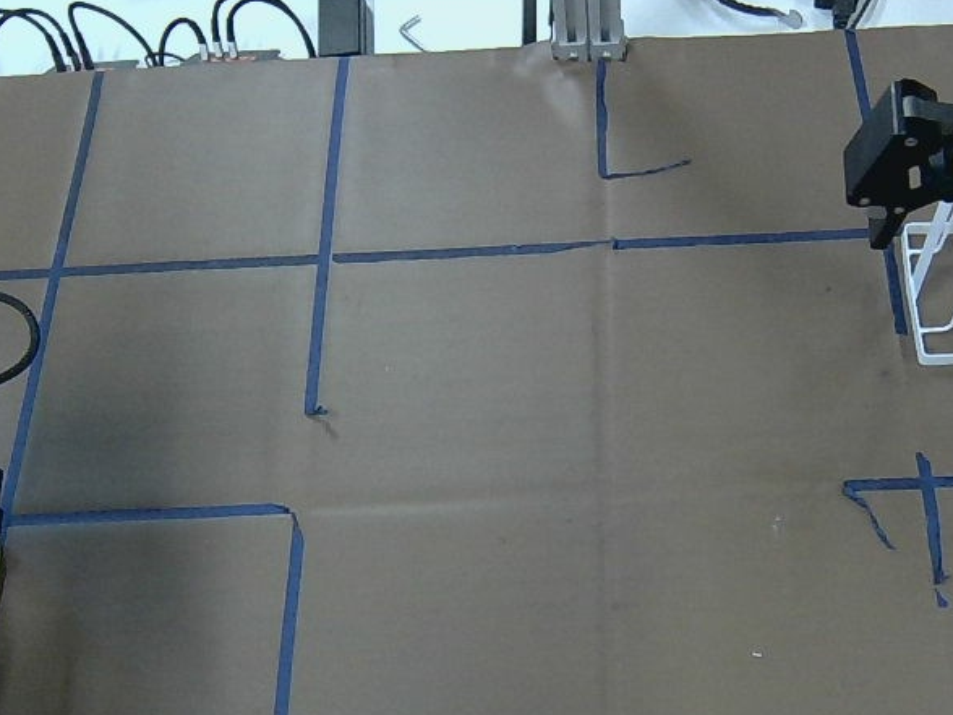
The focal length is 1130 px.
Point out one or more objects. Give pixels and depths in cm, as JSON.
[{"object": "black power adapter", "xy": [347, 23], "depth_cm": 119.8}]
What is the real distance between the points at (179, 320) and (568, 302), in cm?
33.9
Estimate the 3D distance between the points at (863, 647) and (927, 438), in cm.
18.4
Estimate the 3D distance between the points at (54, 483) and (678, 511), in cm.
50.2
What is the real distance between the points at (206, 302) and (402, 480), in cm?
25.6
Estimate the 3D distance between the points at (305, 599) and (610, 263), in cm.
38.5
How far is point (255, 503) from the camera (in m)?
0.90
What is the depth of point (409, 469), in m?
0.90
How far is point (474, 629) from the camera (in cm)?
84.6
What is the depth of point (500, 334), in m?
0.95
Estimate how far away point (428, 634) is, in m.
0.84
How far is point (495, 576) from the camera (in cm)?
86.2
